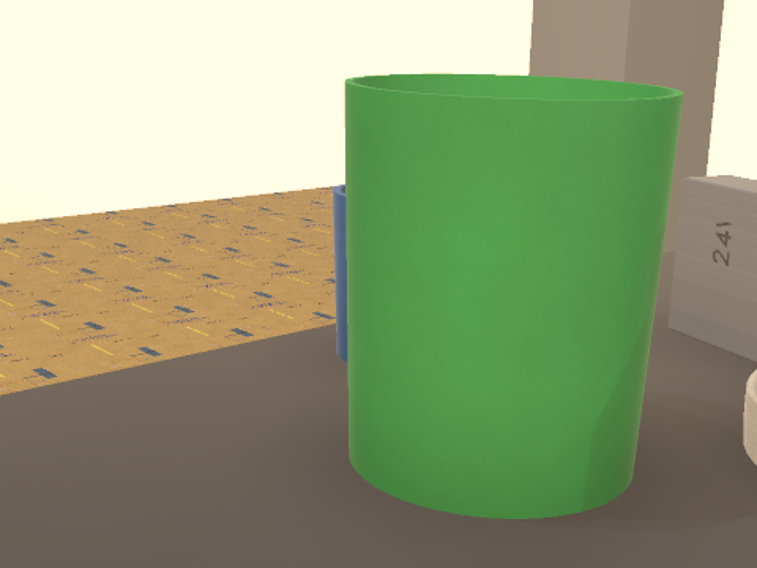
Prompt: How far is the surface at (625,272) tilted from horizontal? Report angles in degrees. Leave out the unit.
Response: 88

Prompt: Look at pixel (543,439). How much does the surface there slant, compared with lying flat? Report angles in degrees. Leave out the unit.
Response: 88

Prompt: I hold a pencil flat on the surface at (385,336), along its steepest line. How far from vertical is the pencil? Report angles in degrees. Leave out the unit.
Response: 2

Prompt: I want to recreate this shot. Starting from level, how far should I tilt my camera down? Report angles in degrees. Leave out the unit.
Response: 14

